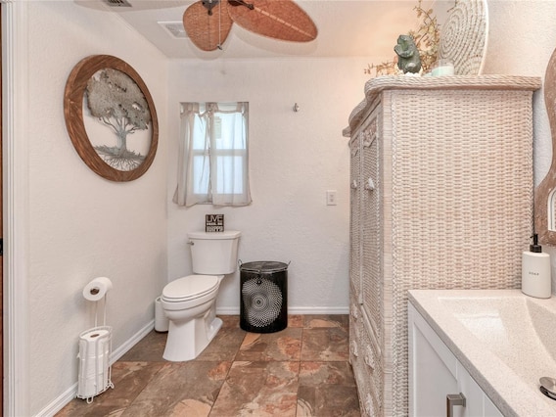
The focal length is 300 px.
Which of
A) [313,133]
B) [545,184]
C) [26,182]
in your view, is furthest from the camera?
[313,133]

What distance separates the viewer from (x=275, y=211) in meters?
2.77

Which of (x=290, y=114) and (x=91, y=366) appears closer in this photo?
(x=91, y=366)

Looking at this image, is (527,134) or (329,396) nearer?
(527,134)

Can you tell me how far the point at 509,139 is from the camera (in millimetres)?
1050

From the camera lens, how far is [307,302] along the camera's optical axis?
277 centimetres

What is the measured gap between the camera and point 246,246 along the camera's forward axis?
9.11 ft

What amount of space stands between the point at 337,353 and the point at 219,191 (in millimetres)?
1645

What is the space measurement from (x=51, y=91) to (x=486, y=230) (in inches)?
83.4

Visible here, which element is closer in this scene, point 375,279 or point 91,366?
point 375,279

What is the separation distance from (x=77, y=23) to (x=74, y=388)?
82.1 inches

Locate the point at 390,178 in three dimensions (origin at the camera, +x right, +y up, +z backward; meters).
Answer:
(0.40, 0.11, -1.06)

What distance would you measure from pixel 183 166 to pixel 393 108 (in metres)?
2.12

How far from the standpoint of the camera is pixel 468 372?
24.3 inches

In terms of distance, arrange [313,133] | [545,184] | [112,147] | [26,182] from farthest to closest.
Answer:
1. [313,133]
2. [112,147]
3. [26,182]
4. [545,184]

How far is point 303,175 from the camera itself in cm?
274

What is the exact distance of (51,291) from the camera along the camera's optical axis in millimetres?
1572

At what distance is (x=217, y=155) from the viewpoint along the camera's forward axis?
2.73m

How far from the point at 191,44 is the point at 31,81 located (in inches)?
52.9

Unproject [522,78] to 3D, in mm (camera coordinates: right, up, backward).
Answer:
(841, 447, -1019)

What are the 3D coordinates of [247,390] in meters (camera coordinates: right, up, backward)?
(-0.18, -1.05, -1.73)

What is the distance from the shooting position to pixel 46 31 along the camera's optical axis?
155 cm

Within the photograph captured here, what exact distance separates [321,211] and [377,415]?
1768mm
